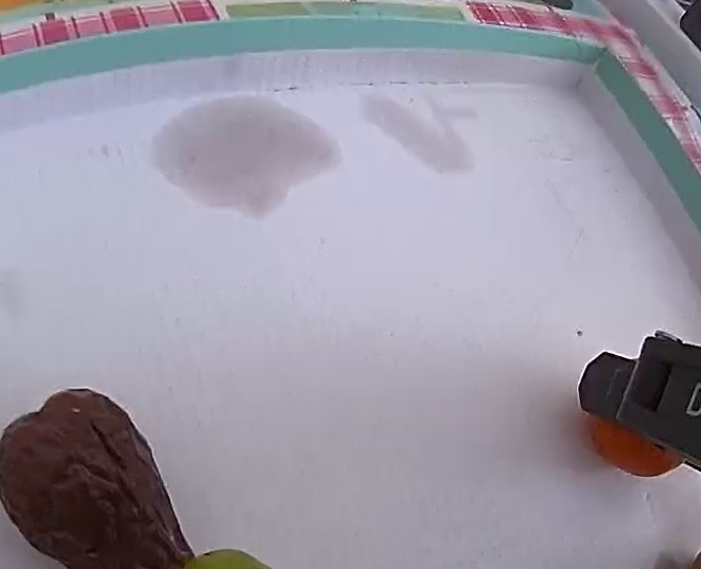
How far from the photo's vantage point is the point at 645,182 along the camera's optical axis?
274 mm

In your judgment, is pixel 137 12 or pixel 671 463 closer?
pixel 671 463

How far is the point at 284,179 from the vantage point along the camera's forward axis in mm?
207

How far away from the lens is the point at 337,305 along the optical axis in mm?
188

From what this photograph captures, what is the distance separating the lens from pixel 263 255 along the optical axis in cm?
18.9

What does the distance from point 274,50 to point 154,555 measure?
0.555ft

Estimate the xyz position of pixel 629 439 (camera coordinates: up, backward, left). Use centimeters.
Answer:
(-4.0, -17.6, -8.3)

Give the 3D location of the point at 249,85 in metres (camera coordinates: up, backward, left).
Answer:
(0.072, -0.223, 0.032)

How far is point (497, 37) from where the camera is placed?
25.2cm

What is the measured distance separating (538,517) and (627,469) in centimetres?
3.4

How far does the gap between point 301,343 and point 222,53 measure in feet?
0.340

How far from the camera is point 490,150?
0.815ft

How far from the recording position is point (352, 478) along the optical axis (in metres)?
0.163

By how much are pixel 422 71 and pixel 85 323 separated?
16.5 cm

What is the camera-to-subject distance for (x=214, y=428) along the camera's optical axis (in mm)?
158

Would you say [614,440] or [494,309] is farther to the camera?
[494,309]

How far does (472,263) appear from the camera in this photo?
214 mm

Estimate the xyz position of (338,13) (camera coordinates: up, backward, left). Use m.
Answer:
(0.117, -0.262, 0.001)

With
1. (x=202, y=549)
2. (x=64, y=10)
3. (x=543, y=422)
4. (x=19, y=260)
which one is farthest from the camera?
(x=64, y=10)

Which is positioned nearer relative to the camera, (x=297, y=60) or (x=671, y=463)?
(x=671, y=463)

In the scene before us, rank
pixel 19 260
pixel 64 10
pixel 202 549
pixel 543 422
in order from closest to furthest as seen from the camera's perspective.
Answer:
pixel 202 549 → pixel 19 260 → pixel 543 422 → pixel 64 10

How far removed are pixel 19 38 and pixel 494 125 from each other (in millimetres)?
182

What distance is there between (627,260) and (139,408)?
19.2 centimetres
